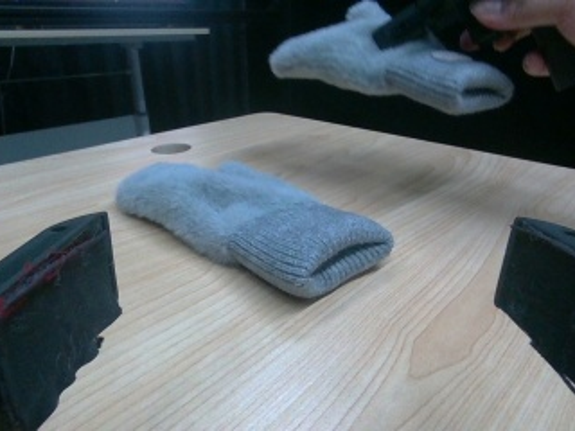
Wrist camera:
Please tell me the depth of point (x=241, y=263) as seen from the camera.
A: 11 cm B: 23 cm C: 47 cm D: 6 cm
B
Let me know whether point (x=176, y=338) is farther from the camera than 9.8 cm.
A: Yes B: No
A
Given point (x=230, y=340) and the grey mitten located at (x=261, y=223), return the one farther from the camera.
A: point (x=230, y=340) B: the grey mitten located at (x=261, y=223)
B
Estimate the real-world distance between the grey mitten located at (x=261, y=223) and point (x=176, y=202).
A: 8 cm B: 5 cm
A
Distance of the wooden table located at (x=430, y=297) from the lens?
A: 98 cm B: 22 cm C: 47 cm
B
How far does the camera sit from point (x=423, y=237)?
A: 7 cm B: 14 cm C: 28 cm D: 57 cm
C
